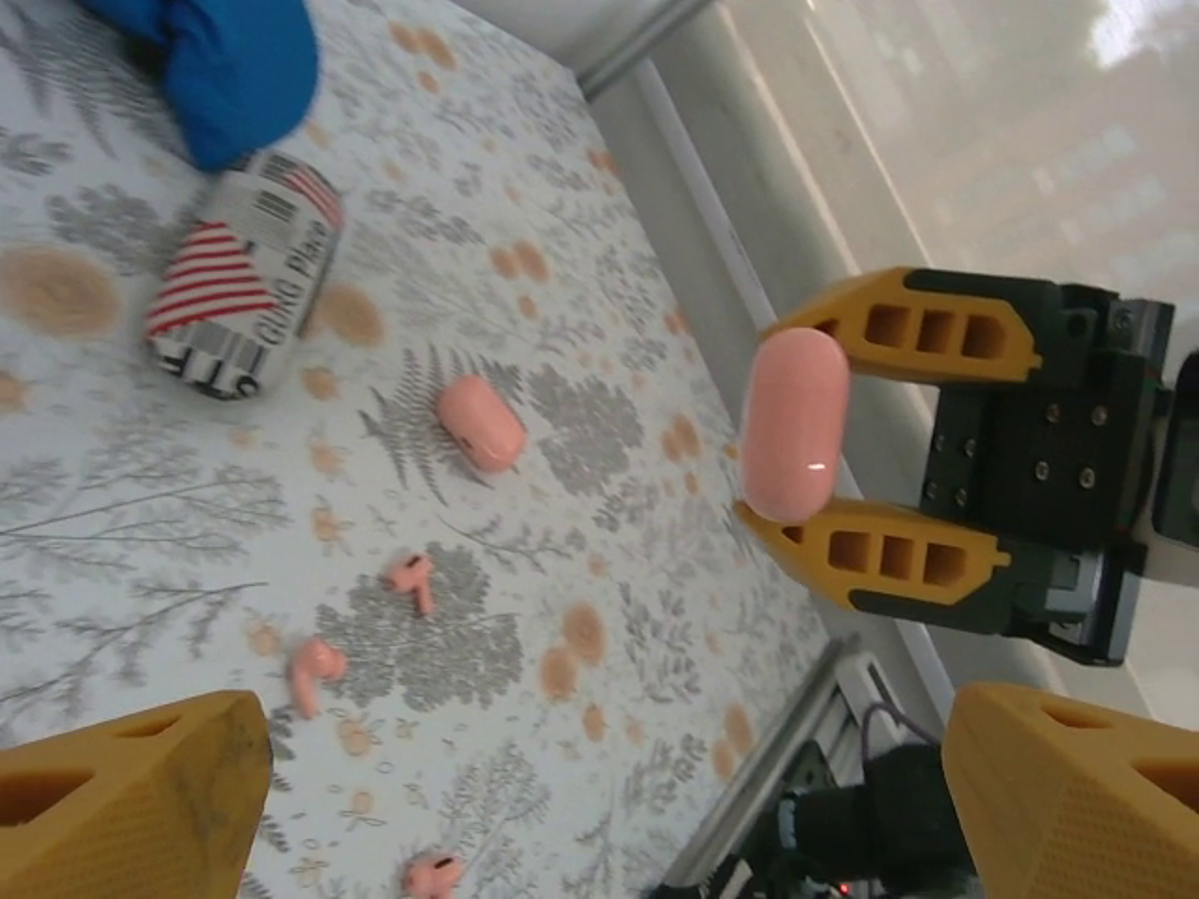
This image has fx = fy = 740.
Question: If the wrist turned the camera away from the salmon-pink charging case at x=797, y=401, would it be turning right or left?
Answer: left

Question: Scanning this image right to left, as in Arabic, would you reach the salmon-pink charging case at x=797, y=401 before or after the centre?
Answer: before

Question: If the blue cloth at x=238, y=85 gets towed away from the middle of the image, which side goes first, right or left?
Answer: left

